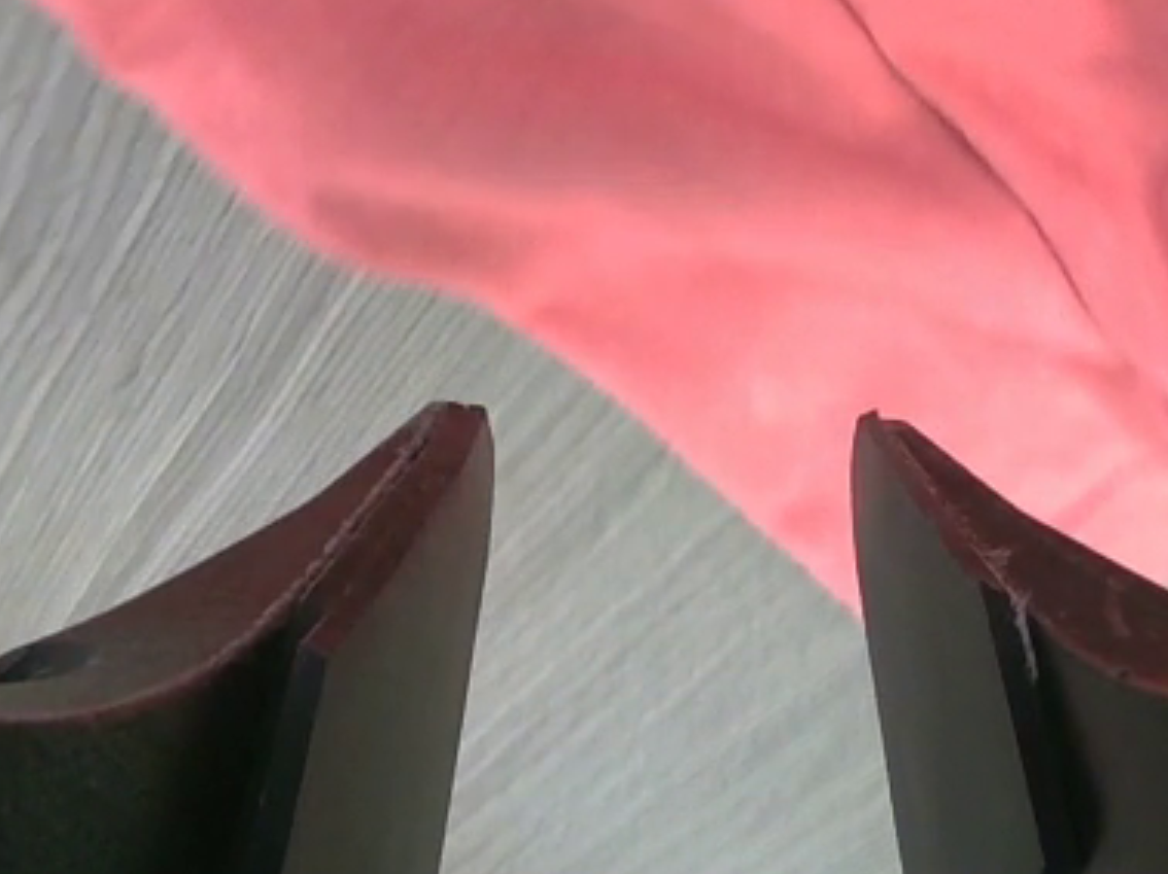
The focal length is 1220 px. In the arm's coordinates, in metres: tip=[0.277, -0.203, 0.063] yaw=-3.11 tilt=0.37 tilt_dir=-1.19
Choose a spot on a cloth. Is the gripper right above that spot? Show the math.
Cloth: pixel (1058, 1)
Spot straight below the gripper: (709, 257)
Gap right in the image ≈ 0.045 m
Gap up in the image ≈ 0.044 m
Image right, in the arm's axes = (cos(yaw), sin(yaw)) = (cos(-3.11), sin(-3.11)) = (-1.000, -0.032)
Image up, in the arm's axes = (-sin(yaw), cos(yaw)) = (0.032, -1.000)
Move = gap right × image right + gap up × image up = 0.045 × (-1.000, -0.032) + 0.044 × (0.032, -1.000) = (-0.044, -0.045) m
Target = tip + move = (0.277, -0.203) + (-0.044, -0.045) = (0.233, -0.248) m
Distance to move = √((-0.044)² + (-0.045)²) = 0.063 m
Lined up (within 0.02 m)? 0.063 ≥ 0.02, so no
